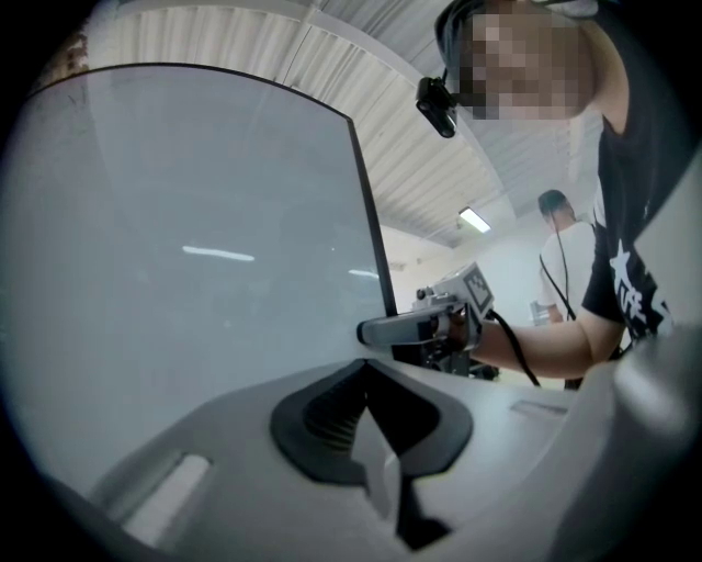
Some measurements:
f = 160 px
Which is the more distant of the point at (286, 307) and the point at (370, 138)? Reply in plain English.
Looks like the point at (370, 138).
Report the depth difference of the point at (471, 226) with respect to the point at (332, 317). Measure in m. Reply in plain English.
2.6 metres, approximately.
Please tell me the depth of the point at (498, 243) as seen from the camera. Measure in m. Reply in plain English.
About 2.6 metres from the camera.
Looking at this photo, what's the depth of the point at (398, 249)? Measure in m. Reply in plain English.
The camera is 3.5 metres from the point at (398, 249).
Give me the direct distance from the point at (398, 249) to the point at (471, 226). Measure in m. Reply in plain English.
Somewhere around 1.6 metres.
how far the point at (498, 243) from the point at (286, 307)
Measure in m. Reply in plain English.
I get 3.9 metres.
